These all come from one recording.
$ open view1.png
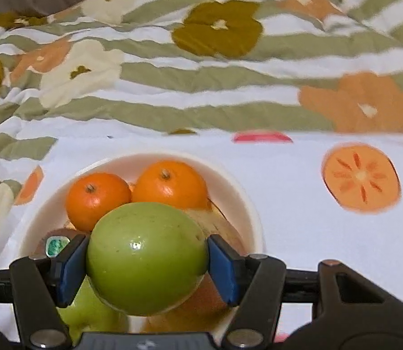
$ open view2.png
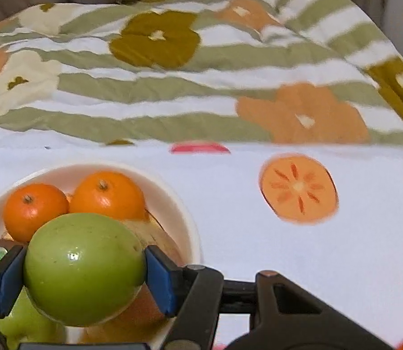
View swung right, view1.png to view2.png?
yes
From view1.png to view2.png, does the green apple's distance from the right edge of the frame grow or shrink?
grow
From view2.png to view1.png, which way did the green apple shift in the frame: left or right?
right
